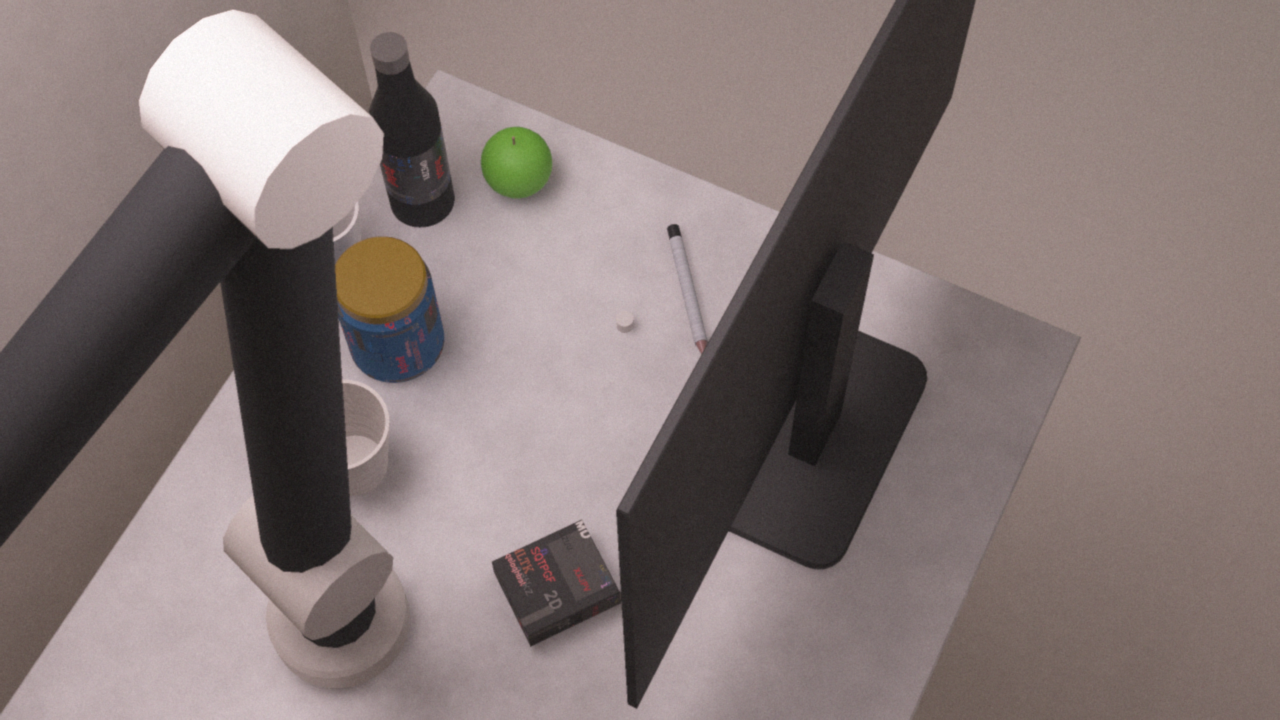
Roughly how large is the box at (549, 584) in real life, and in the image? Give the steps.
Real span ≈ 8.3 cm
Edge pixels: (509, 604), (602, 560)
Span in pixels = √((602 - 509)² + (604 - 560)²) = 103 px
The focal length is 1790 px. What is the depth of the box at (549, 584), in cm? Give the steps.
Depth = focal length · real span / span in pixels = 1790 · 8.3 / 103 = 144.2 cm
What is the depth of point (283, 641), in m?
1.43
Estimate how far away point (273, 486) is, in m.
1.18
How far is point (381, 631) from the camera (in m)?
1.43
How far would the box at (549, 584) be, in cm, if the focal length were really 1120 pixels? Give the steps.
Depth = focal length · real span / span in pixels = 1120 · 8.3 / 103 = 90.3 cm
